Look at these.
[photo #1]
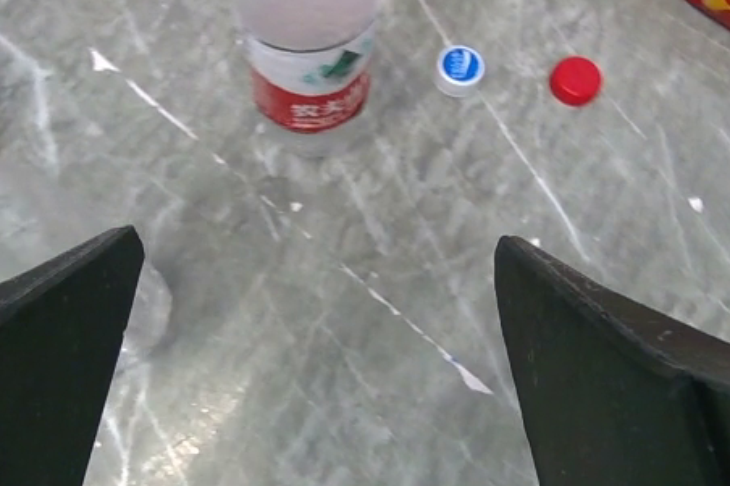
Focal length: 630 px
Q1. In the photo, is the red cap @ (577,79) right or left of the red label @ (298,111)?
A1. right

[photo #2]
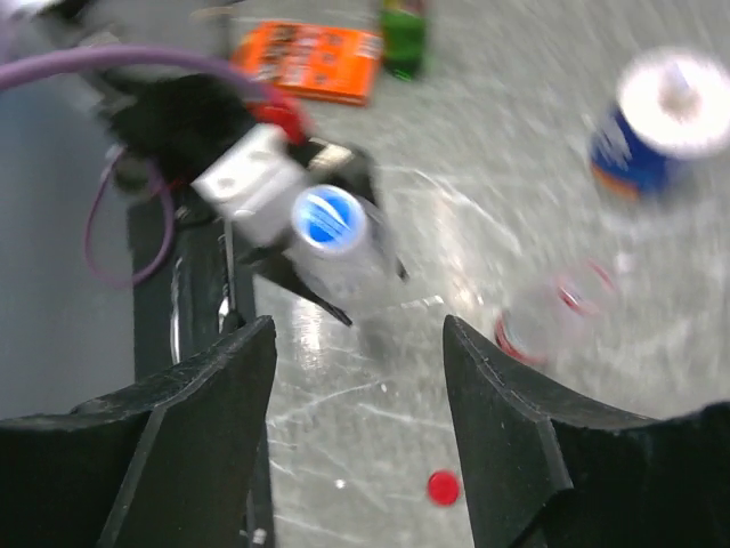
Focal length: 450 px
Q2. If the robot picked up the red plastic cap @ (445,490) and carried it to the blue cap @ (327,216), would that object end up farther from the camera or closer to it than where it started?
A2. closer

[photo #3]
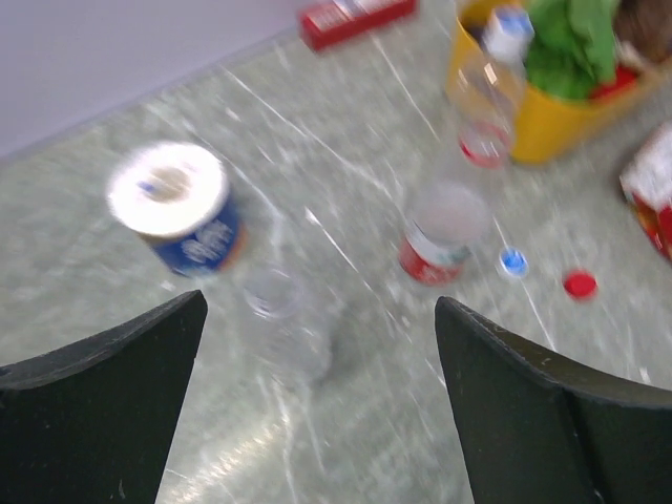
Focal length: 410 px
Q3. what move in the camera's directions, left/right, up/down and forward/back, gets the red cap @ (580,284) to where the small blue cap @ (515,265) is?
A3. 2.5 inches to the left; 0.8 inches up; 0.6 inches forward

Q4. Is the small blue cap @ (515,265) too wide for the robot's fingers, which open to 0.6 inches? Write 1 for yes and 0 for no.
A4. 1

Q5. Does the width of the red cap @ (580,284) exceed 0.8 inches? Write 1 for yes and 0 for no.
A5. 1

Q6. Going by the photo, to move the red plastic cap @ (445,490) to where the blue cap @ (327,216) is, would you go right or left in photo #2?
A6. left

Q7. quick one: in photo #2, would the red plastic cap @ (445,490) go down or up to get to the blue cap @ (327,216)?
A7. up

